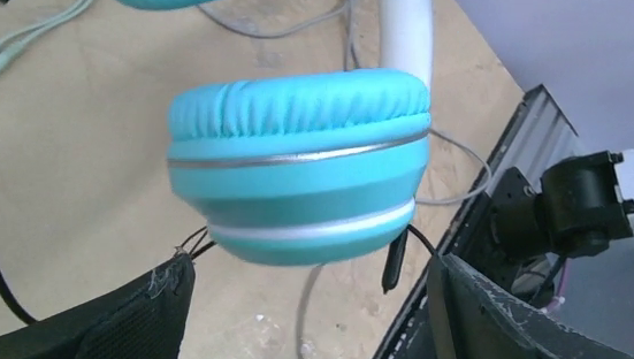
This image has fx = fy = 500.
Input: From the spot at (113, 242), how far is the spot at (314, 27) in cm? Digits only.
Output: 29.4
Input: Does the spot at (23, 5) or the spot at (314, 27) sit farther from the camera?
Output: spot at (314, 27)
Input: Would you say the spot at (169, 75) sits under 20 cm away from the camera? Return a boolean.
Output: False
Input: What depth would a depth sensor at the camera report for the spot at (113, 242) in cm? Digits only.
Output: 33.0
